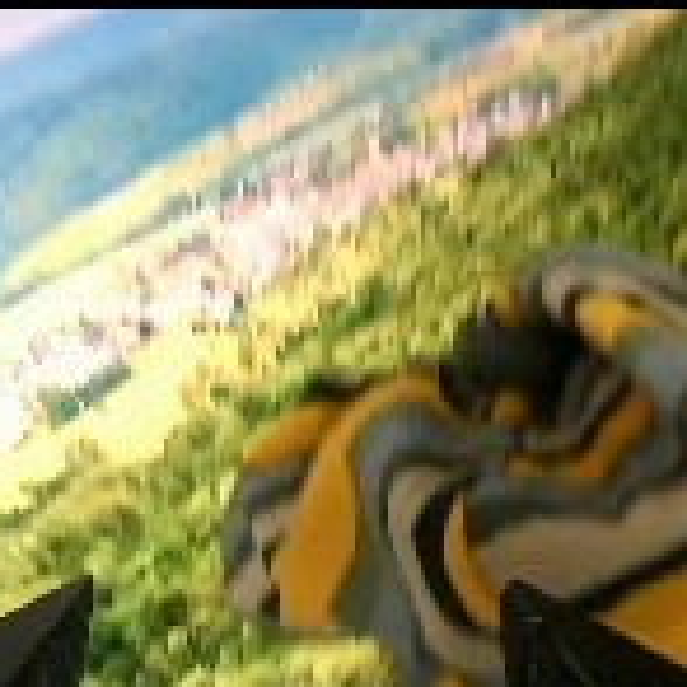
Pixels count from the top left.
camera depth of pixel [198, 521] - 47.0 cm
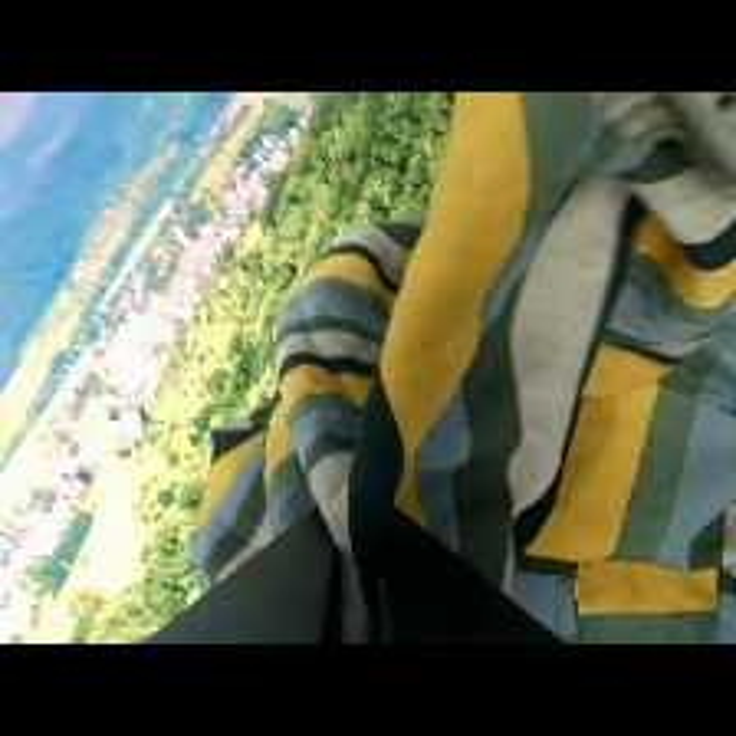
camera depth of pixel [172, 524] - 41.0 cm
